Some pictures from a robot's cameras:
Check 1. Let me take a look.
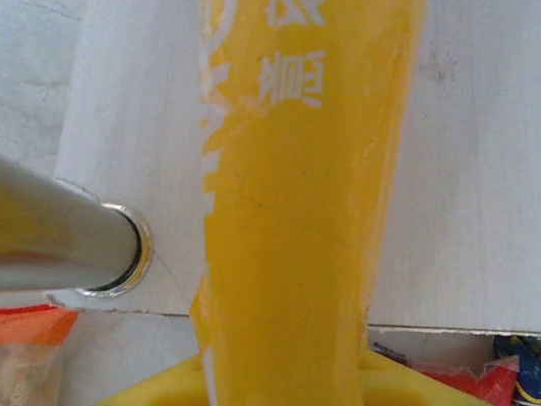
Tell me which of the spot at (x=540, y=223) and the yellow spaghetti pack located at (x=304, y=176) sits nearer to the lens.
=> The yellow spaghetti pack located at (x=304, y=176)
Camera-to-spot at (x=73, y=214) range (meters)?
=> 0.093 m
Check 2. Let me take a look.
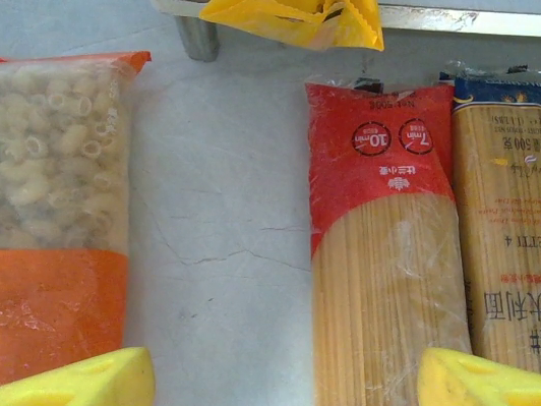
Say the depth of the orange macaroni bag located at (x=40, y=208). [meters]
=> 0.190 m
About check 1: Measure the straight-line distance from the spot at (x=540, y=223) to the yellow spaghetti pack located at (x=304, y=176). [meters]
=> 0.109 m
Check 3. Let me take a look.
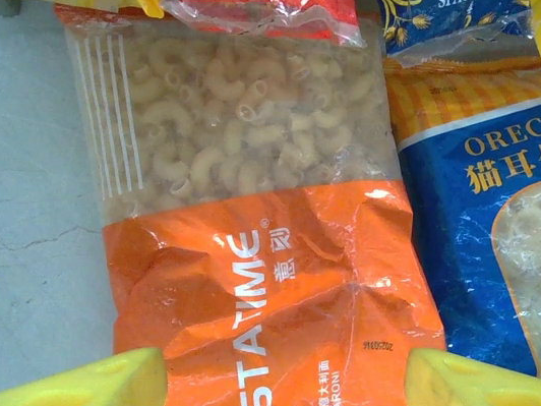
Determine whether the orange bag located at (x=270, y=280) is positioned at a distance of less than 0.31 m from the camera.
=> Yes
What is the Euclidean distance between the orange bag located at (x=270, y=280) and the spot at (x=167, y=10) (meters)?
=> 0.123 m
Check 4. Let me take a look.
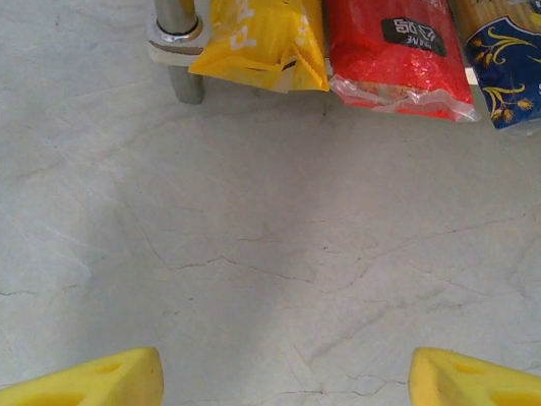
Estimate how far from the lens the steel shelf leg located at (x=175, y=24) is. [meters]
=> 0.249 m
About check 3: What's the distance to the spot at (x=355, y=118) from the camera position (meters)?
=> 0.218 m
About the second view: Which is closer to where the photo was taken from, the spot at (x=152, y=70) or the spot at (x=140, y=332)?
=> The spot at (x=140, y=332)
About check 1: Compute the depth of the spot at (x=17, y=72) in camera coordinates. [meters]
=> 0.219 m
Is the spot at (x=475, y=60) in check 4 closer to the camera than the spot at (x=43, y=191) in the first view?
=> No
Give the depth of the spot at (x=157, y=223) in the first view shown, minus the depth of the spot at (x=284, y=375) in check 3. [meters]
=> -0.067 m
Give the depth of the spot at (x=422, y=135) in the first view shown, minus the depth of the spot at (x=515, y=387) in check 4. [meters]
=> 0.067 m
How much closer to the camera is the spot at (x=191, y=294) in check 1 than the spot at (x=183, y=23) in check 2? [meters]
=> 0.109 m
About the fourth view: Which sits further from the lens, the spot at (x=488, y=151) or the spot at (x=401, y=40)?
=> The spot at (x=488, y=151)
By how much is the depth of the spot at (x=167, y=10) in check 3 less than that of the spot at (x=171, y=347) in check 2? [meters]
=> 0.055 m
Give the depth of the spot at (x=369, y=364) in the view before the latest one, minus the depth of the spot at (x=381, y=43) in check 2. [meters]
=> 0.048 m
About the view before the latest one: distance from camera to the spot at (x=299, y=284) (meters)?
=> 0.200 m
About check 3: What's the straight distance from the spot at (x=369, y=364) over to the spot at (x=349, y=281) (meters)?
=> 0.046 m
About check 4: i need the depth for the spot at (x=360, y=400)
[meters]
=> 0.229 m
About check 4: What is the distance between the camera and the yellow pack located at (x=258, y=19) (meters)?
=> 0.207 m
